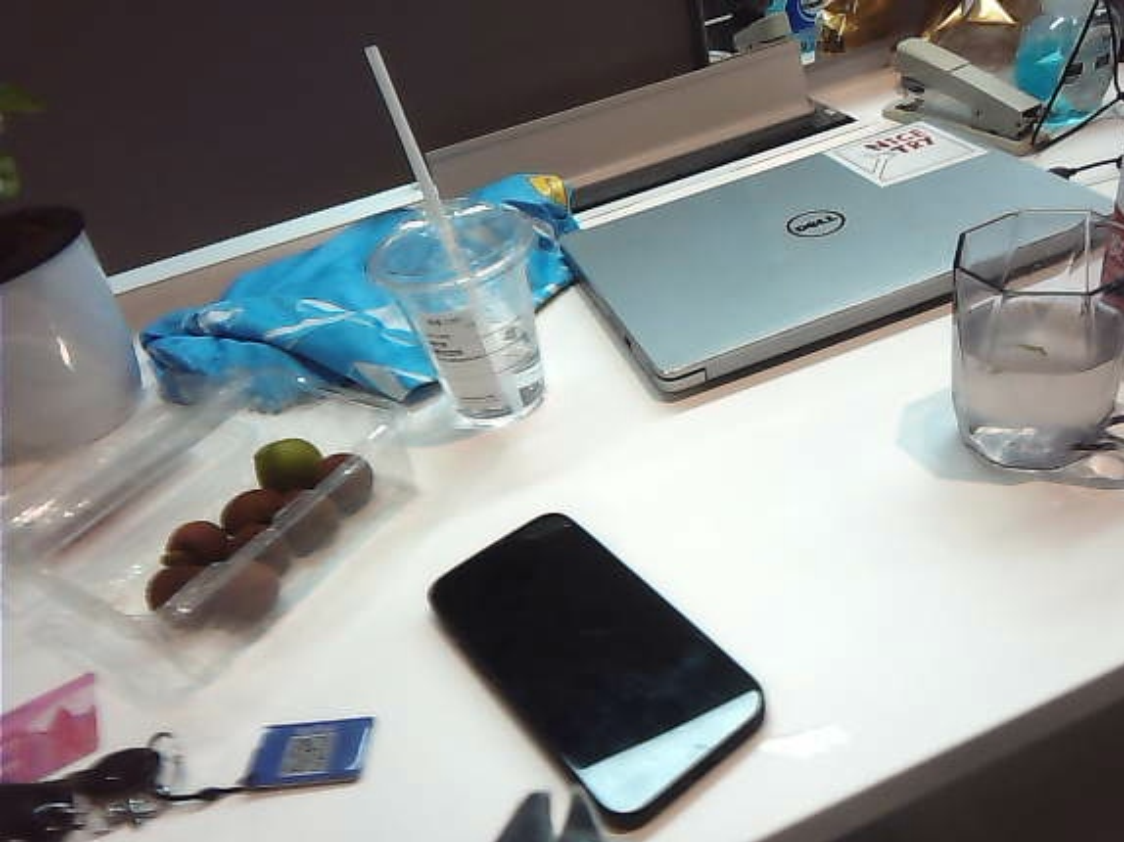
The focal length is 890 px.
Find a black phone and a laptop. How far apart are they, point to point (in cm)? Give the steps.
Black phone: pixel (594, 662), depth: about 37.9 cm
Laptop: pixel (803, 245), depth: about 60.5 cm
Offset across the image: about 26.9 cm
Depth offset = 60.5 - 37.9 = 22.6 cm
Distance = sqrt(offset across the image^2 + depth offset^2) = sqrt(26.9^2 + 22.6^2) = 35.1 cm
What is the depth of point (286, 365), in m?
0.60
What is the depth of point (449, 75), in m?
0.79
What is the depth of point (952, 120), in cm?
75.0
